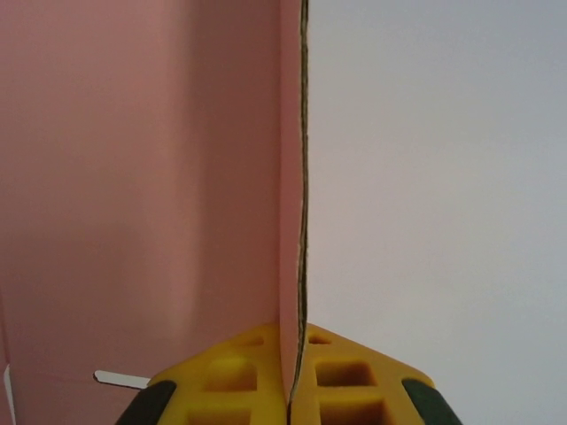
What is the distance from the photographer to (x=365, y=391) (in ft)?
0.201

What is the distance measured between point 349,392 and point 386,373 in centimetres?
1.0

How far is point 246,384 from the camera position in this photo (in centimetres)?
7.3

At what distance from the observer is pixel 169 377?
66 millimetres

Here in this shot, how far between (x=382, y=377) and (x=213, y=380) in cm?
3.4

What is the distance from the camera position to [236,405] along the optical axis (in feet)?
0.196

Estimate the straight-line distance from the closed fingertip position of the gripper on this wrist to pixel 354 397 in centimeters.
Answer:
3.6

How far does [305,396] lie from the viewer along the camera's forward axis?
2.37 inches

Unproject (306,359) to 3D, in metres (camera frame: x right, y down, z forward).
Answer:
(0.004, 0.030, 0.071)

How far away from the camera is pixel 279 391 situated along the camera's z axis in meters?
0.062

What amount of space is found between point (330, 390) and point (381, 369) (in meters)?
0.013

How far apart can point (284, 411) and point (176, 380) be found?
22mm

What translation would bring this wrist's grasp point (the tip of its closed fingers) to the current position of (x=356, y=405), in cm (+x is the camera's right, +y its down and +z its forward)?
(1.1, -0.2, -3.4)

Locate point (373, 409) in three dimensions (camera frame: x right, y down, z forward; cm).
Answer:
(1.5, 3.5, 6.0)

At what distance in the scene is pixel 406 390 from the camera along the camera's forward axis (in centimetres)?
6.1

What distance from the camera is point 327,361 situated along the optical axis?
0.073 m

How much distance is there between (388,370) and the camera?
0.222ft

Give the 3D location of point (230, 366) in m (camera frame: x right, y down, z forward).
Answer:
(-0.011, 0.032, 0.073)
